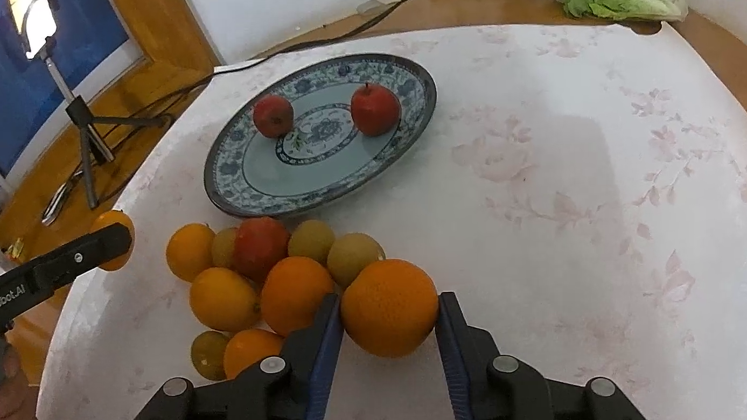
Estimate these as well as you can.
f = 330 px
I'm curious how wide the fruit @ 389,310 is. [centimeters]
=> 3 cm
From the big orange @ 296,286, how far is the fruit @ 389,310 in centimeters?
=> 4 cm
